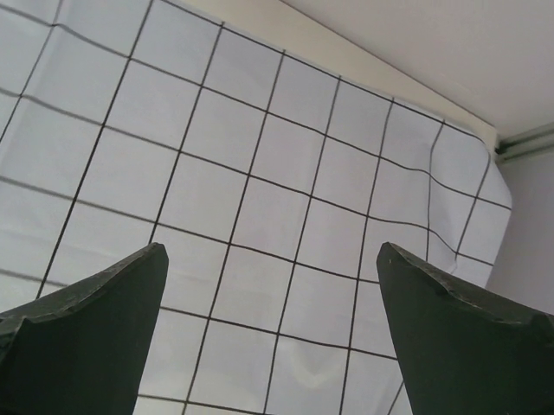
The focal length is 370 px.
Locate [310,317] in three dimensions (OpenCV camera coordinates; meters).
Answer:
(0.039, 0.128, 0.434)

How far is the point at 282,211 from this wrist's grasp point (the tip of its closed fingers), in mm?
292

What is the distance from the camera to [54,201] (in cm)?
36.3

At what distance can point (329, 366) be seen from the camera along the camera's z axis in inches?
17.01

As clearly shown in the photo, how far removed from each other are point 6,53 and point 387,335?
1.711ft

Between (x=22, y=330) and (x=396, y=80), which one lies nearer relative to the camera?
(x=22, y=330)

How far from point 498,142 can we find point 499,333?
0.638 m

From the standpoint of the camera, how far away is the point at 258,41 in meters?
0.459

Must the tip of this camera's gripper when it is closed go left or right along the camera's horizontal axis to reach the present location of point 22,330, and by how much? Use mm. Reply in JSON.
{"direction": "left", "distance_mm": 43}

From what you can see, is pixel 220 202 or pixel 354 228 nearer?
pixel 220 202

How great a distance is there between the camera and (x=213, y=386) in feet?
1.254

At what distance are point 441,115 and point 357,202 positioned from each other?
20.1 centimetres

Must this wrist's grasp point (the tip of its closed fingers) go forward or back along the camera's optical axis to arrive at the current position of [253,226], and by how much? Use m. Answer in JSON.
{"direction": "forward", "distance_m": 0.277}

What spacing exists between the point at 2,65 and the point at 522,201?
685mm

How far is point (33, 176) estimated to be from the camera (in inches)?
14.16

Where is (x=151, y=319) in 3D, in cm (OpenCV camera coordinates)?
(-4.4, 3.9, 12.8)

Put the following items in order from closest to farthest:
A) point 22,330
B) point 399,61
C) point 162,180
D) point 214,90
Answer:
point 22,330
point 162,180
point 214,90
point 399,61

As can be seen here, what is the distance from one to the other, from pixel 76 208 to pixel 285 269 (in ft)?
0.752

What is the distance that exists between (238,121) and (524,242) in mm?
438

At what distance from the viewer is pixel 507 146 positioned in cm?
60.3

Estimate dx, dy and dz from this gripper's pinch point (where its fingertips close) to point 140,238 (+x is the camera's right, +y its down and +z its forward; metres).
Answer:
(-0.139, 0.015, 0.235)

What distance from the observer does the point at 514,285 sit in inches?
20.42

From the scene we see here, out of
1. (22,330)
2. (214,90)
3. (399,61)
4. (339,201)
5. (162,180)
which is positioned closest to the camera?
(22,330)

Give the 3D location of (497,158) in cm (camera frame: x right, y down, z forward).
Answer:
(36.0, -8.0, 60.7)

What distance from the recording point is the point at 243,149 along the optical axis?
1.427ft

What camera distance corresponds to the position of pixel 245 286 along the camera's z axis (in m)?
0.414
